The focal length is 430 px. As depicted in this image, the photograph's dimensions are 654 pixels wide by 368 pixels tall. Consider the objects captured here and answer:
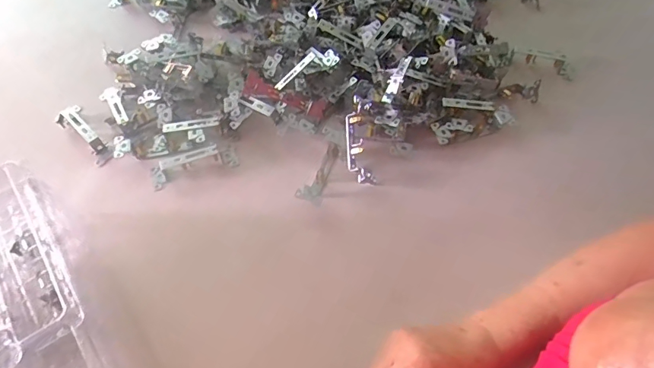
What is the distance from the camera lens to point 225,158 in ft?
1.782

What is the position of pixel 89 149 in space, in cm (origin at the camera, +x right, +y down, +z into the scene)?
(-30.1, -4.4, 54.8)

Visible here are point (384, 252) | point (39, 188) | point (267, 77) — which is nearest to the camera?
point (39, 188)

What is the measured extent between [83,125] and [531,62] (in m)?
0.609

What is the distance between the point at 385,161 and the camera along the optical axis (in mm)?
535

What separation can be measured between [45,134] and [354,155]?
0.404 metres

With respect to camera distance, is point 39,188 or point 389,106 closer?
point 39,188

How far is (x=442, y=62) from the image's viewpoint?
1.892 feet

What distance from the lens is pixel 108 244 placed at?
478 mm

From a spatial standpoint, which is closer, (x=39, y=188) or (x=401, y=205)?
(x=39, y=188)

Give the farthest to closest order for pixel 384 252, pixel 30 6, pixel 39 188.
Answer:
pixel 30 6, pixel 384 252, pixel 39 188

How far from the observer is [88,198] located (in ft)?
1.701

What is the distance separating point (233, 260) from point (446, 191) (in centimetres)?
27.2

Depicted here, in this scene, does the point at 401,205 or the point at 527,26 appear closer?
the point at 401,205

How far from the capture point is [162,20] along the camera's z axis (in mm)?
647

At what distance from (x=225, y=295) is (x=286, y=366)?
9.7cm

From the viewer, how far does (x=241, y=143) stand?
0.551 metres

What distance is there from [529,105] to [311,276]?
374 mm

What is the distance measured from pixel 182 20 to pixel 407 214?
45.8 centimetres

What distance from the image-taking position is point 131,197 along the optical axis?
1.694 ft

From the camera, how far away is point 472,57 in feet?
1.941

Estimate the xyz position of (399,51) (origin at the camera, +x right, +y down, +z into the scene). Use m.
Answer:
(0.094, -0.172, 0.562)

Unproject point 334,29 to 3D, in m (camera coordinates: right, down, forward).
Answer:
(0.011, -0.212, 0.593)
